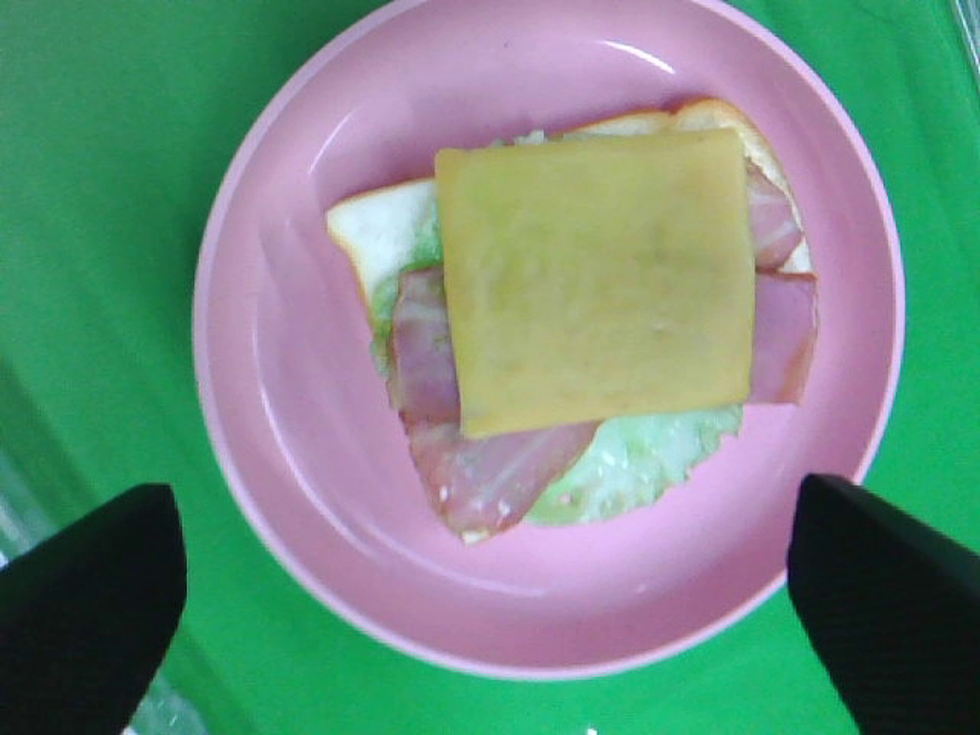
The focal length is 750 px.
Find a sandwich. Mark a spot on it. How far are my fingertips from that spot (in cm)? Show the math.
Where the fingertips would meet: pixel (486, 532), depth ≈ 12.1 cm
Sandwich: pixel (587, 291), depth ≈ 21.5 cm
Forward = object depth − fingertip depth = 21.5 − 12.1 = 9.4 cm
Right of the fingertips ≈ 2.9 cm
Down from the fingertips ≈ -4.4 cm
Straight-line distance = √(forward² + right² + down²) = √(9.4² + 2.9² + (-4.4)²) = 10.8 cm
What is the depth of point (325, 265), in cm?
22.6
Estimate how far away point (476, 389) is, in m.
0.215
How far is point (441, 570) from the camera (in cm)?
24.6
